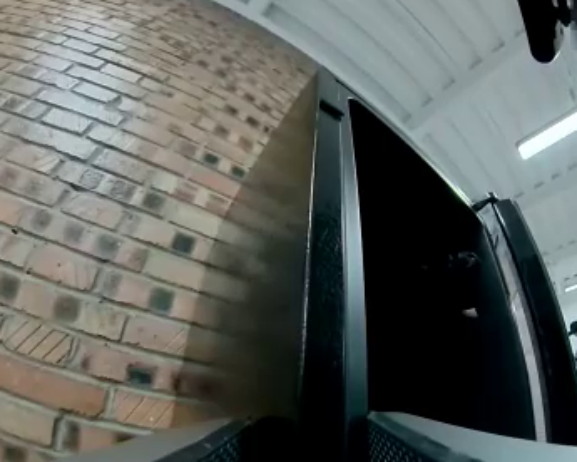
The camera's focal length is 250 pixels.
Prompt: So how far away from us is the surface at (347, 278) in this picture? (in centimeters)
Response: Maybe 11.5 centimeters.

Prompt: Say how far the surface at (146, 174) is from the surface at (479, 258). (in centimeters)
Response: Roughly 64.0 centimeters in a straight line.

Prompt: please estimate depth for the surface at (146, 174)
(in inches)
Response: Somewhere near 19.7 inches.

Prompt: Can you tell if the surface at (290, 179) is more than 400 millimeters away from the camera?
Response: No.

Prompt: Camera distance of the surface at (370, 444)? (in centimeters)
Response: It's about 7.7 centimeters away.

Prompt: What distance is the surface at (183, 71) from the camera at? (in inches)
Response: The depth is 29.1 inches.

